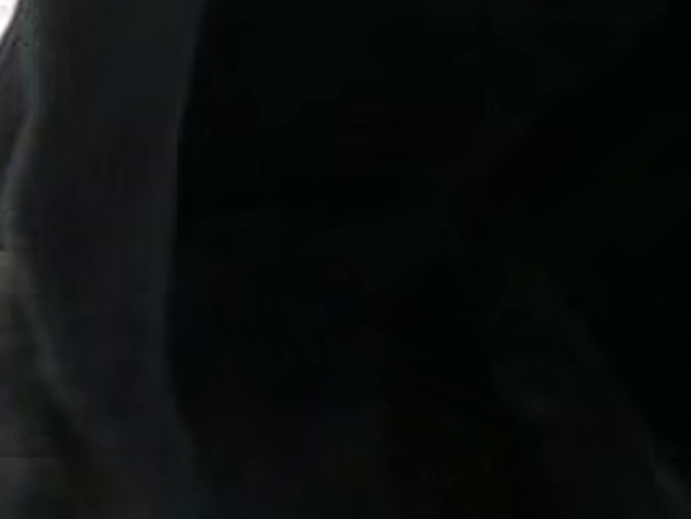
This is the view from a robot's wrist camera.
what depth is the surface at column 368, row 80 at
83 mm

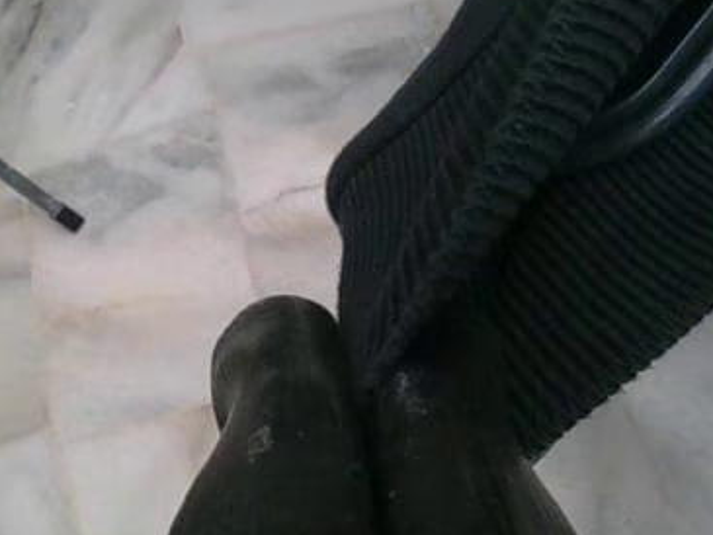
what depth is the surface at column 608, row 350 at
90 mm

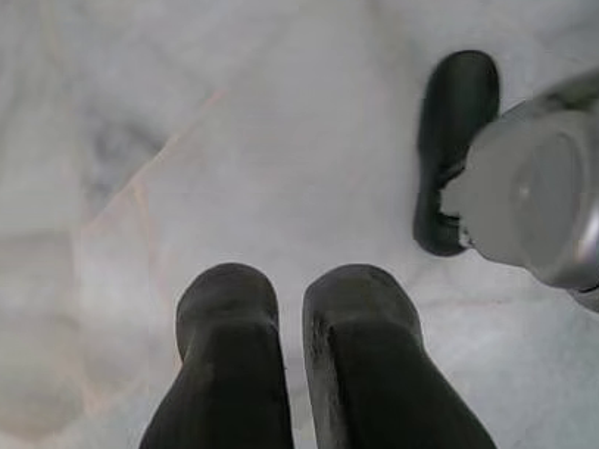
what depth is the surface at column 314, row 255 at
624 mm

